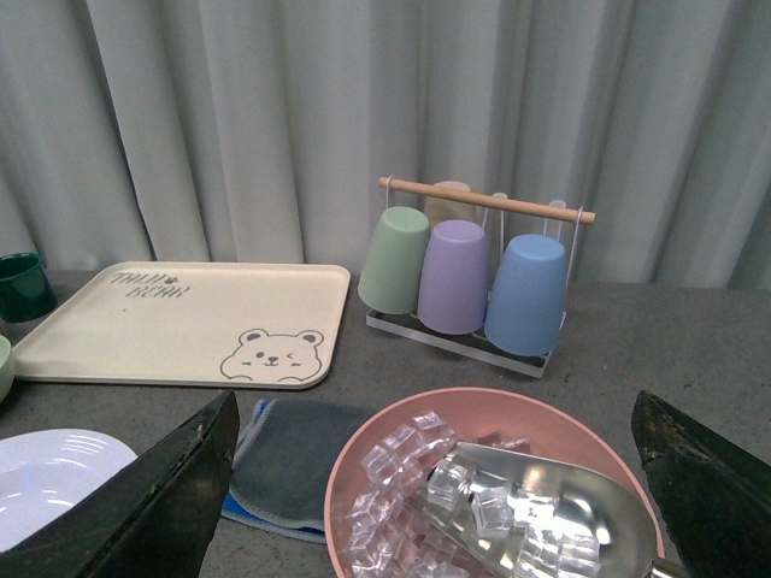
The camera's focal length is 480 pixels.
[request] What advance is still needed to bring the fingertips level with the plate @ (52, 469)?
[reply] 0.203 m
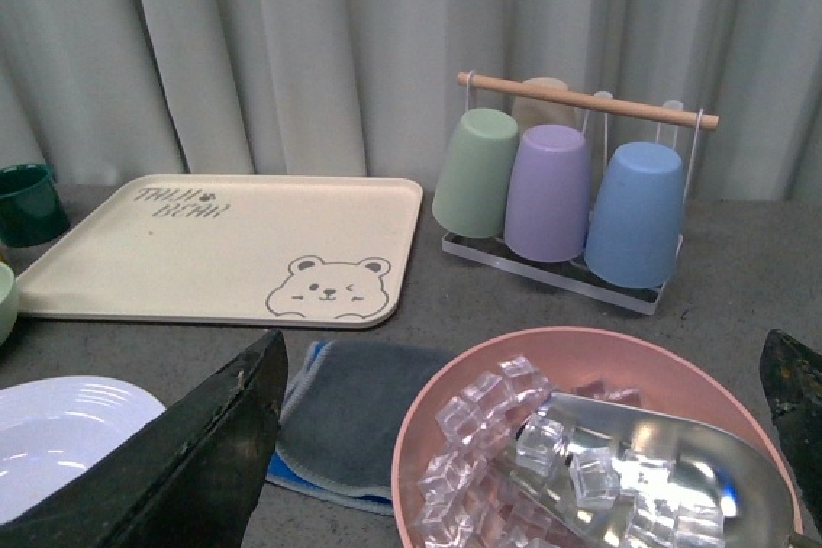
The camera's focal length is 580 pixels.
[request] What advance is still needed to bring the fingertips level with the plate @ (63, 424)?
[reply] 0.202 m
